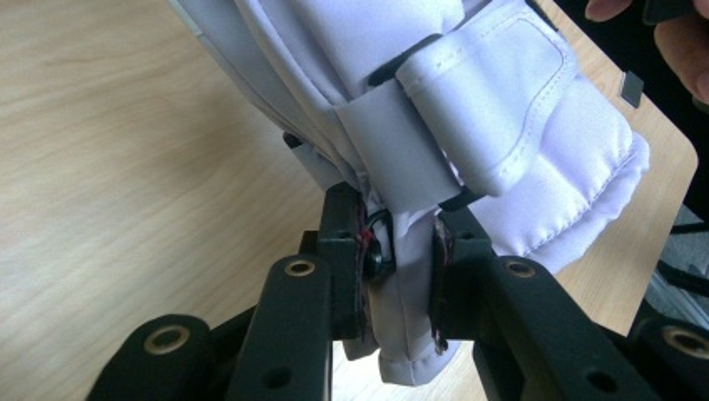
what is distance of the surface at (427, 162) to the camera
=> Close to 77 mm.
please estimate depth for the surface at (515, 104)
=> Estimated at 78 mm.
Say the depth of the surface at (59, 348).
=> 147 mm.
Please identify which of the surface at (77, 157) and the surface at (514, 112) is nearest the camera.
=> I'd say the surface at (514, 112).
Check whether the surface at (443, 119) lies at a greater depth than the surface at (154, 279). Reply YES or NO.
=> NO
how far between the surface at (427, 162) and the surface at (515, 104)
=> roughly 23 mm
